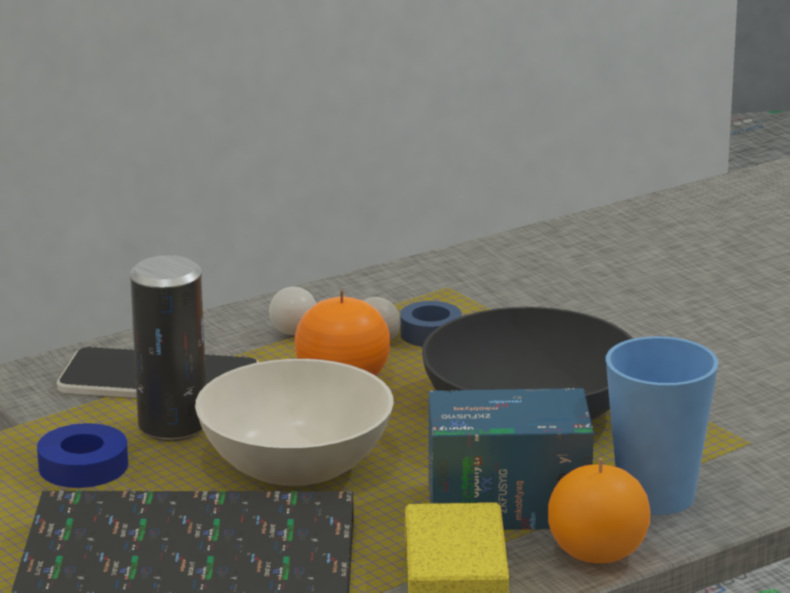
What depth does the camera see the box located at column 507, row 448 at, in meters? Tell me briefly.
I'd say 1.68 m.
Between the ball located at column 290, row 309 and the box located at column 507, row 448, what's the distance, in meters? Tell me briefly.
Approximately 0.35 m.
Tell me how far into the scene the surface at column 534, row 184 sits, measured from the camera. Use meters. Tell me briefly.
I'd estimate 2.51 m.
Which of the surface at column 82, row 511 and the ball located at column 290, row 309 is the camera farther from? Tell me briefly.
the ball located at column 290, row 309
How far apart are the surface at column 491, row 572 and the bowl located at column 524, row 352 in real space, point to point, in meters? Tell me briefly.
~0.37 m
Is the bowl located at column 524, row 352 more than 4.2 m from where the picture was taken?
no
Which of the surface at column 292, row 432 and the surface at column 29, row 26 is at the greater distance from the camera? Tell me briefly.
the surface at column 29, row 26
